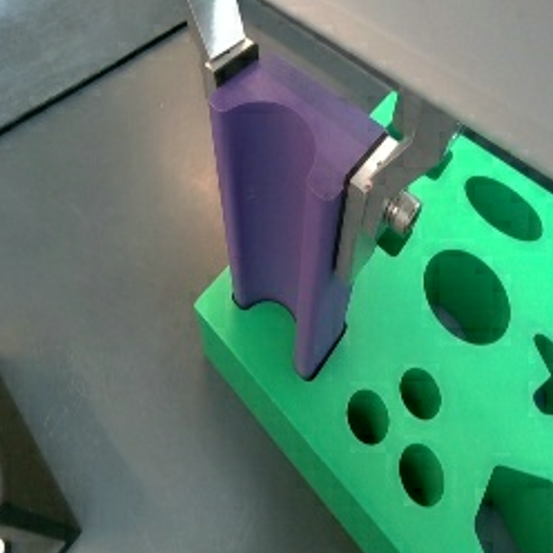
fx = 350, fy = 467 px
Input: Looking at this photo, what's the depth of the spot at (253, 453)? No need to be exact.
Output: about 21 cm
Input: How far does the spot at (65, 322) sit from the spot at (253, 453)? No need to be exact.
Output: about 15 cm
Input: which is nearer, the spot at (65, 322) or the spot at (447, 99)
Output: the spot at (447, 99)
Input: What's the depth to the spot at (290, 224)? No need to be exact.
Output: about 15 cm
Input: Which one is deeper in the image, the spot at (96, 81) or the spot at (333, 250)?
Output: the spot at (96, 81)
Input: Given 40 cm, is the spot at (279, 197) nearer the camera than that? (yes/no)
Output: yes
Input: Estimate, in the real 3D scene, the distance from the spot at (279, 197) to the spot at (290, 224). No need to be exact.
Output: about 1 cm
